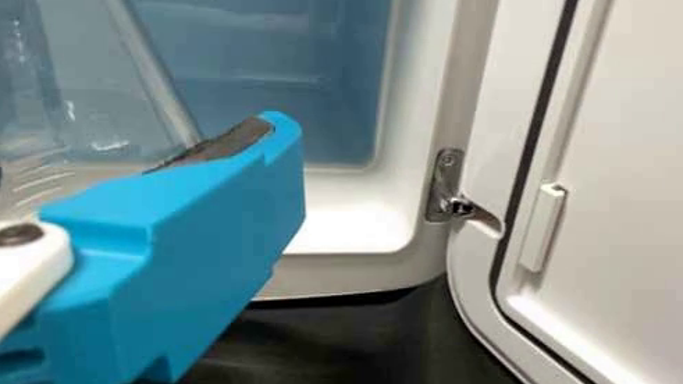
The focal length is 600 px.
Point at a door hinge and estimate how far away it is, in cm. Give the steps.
Location: (448, 205)
Edges: (440, 152), (452, 218)
Span in the image = √((452 − 440)² + (218 − 152)²) = 67 px
True span ≈ 2.8 cm
Depth = focal length × true span ÷ span in the image = 600 × 2.8 ÷ 67 = 25.1 cm
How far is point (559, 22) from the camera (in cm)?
19.8
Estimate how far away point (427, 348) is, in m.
0.25
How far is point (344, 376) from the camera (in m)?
0.24
